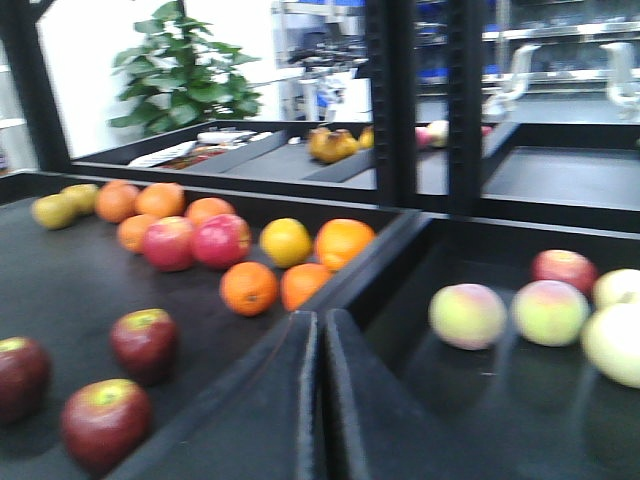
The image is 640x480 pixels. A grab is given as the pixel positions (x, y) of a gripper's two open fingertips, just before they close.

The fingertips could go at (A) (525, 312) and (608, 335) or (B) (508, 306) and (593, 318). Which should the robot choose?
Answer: B

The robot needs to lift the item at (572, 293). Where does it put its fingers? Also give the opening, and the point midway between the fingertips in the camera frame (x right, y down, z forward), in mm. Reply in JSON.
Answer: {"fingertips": [[510, 304], [590, 323]], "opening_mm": 87, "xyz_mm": [272, 104, 583]}

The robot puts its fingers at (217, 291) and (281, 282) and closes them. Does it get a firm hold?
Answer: Yes

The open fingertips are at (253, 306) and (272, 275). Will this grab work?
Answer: Yes

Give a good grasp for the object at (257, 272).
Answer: [[220, 300], [277, 279]]

